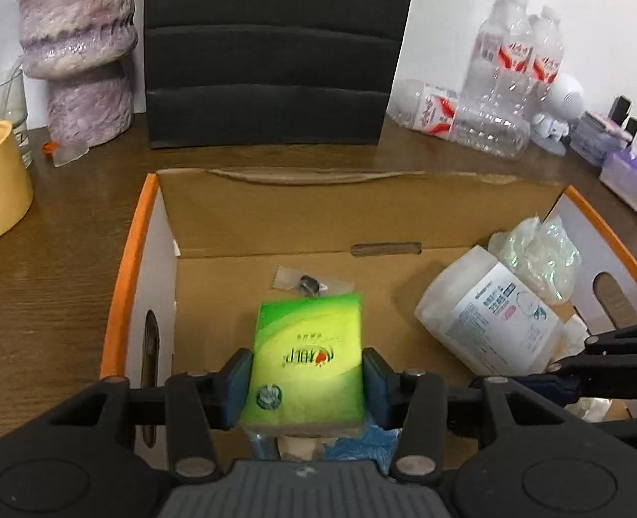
### From the camera's point of view, is the tissue pack at x=307, y=360 more than 30 centimeters away?
[A] No
[B] Yes
A

### From the camera's point of view, is pixel x=242, y=84 more than 20 centimeters away?
[A] Yes
[B] No
A

### From the camera's point of view, is pixel x=482, y=1 more than 22 centimeters away?
[A] Yes
[B] No
A

### From the camera's point of view, is pixel x=232, y=185 more than 40 centimeters away?
[A] No
[B] Yes
A

### From the camera's point of view, is pixel x=65, y=160 more than 50 centimeters away?
[A] No
[B] Yes
A

### From the camera's point of view, is pixel x=343, y=277 more than 40 centimeters away?
[A] Yes
[B] No
B

### How far is the tissue pack at x=307, y=360 to pixel x=242, y=84?
[A] 16.2 centimeters
[B] 8.8 centimeters
[C] 4.8 centimeters
[D] 29.7 centimeters
D

### Please report the distance between the lens and pixel x=145, y=339.
[A] 15.8 centimeters
[B] 10.3 centimeters
A

